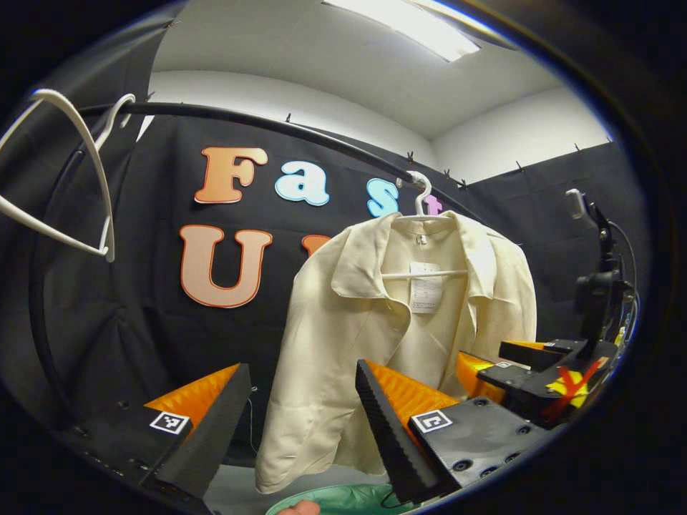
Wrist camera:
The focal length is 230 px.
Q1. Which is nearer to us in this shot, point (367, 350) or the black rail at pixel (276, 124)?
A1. The black rail at pixel (276, 124).

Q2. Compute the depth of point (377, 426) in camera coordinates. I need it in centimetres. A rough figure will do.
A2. 8 centimetres.

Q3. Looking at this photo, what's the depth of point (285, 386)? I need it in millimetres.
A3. 260 millimetres.

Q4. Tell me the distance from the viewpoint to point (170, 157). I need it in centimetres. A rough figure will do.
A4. 63 centimetres.

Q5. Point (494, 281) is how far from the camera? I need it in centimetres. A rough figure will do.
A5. 26 centimetres.

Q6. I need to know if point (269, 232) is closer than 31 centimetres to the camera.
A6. No.

